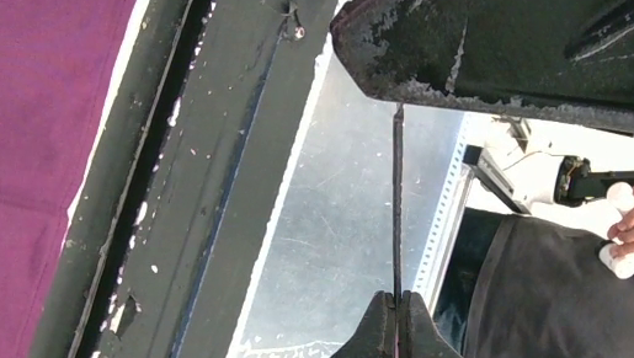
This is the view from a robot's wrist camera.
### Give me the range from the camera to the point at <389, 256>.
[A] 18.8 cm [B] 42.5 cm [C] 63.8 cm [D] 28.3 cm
[C] 63.8 cm

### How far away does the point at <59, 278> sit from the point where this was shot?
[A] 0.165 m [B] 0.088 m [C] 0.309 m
[C] 0.309 m

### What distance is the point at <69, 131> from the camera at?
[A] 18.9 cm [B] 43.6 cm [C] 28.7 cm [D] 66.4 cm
[C] 28.7 cm

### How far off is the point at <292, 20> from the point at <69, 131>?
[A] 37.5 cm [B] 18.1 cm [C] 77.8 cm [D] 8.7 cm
[B] 18.1 cm

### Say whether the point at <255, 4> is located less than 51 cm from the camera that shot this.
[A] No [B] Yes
[B] Yes

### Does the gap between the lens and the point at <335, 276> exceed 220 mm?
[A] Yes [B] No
[A] Yes

